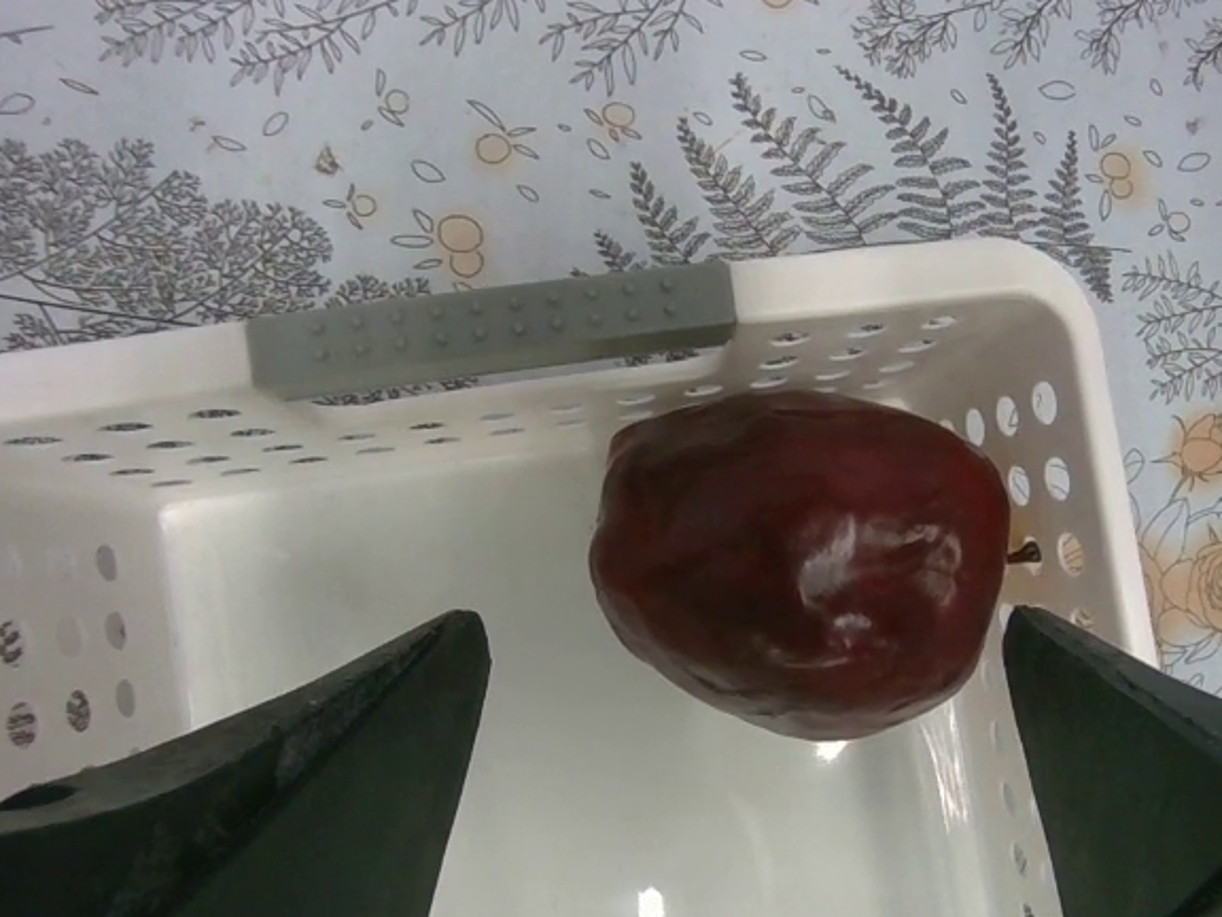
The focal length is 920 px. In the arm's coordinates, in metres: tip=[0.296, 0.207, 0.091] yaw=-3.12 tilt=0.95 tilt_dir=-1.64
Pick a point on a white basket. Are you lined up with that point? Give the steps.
White basket: pixel (699, 864)
Going straight down, the gripper lands at: (731, 626)
Offset right in the picture ~ -0.001 m
Offset up in the picture ~ -0.063 m
Picture right, in the arm's axes = (cos(yaw), sin(yaw)) = (cos(-3.12), sin(-3.12)) = (-1.000, -0.022)
Picture up, in the arm's axes = (-sin(yaw), cos(yaw)) = (0.022, -1.000)
Move = offset right * picture right + offset up * picture up = -0.001 * (-1.000, -0.022) + (-0.063) * (0.022, -1.000) = (0.000, 0.063) m
Goal = tip + move = (0.296, 0.207) + (0.000, 0.063) = (0.296, 0.270) m
Length of the move = sqrt(0.000**2 + 0.063**2) = 0.063 m
Lined up (within 0.02 m)? 0.063 >= 0.02, so no
